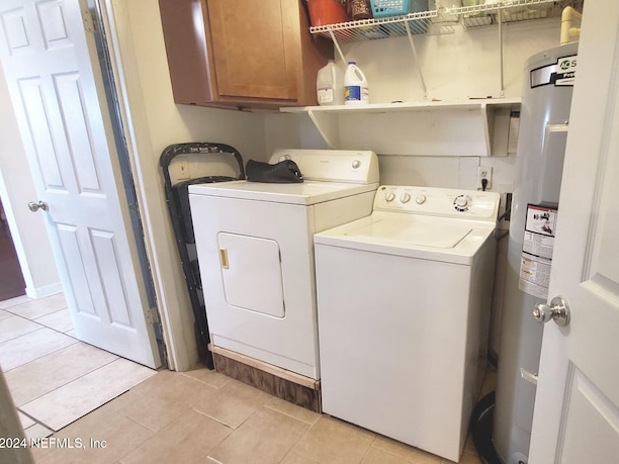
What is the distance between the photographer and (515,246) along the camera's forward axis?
3.94 ft

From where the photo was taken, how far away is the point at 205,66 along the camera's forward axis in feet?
5.30

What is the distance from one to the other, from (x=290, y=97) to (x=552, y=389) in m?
1.63

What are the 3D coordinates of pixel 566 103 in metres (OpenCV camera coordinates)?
(0.69, -0.35, 0.95)

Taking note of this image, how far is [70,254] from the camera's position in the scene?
2.21 meters

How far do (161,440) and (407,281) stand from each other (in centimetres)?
131

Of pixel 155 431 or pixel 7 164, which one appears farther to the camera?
pixel 7 164

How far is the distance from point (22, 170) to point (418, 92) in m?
3.20

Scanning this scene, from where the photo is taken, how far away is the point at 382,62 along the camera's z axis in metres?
1.92

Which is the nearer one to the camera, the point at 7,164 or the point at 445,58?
the point at 445,58

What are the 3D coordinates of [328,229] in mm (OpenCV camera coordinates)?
(83, -9, 1563)

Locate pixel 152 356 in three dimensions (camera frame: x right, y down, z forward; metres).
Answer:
(-0.92, 0.73, 2.07)

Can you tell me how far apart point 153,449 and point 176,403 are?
0.91 feet

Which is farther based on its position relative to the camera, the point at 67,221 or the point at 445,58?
the point at 67,221

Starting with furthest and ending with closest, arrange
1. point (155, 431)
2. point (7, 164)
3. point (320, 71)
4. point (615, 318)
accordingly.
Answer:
point (7, 164) > point (320, 71) > point (155, 431) > point (615, 318)

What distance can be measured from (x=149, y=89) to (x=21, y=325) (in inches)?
88.7

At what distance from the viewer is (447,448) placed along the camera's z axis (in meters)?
1.38

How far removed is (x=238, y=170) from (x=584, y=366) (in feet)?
6.53

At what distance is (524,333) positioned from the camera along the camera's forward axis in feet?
3.92

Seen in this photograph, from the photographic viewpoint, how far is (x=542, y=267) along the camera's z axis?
106 cm

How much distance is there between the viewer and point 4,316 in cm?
289

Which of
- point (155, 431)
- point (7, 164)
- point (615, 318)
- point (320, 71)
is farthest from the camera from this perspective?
point (7, 164)

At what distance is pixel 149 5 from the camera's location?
1.69 metres
